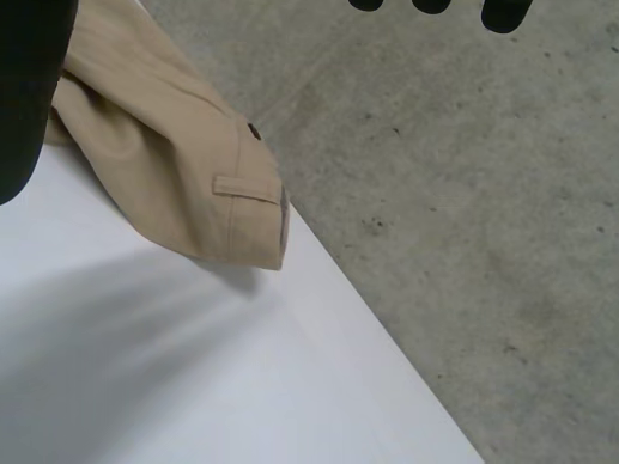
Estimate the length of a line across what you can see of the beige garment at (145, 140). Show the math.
Physical size ≈ 11.7 cm
Opposite edges: (99, 177), (212, 88)
Size in pixels = √((212 − 99)² + (177 − 88)²) = 144 px
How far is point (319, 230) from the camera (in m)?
0.62
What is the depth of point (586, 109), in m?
0.49
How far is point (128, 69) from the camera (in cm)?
36.0
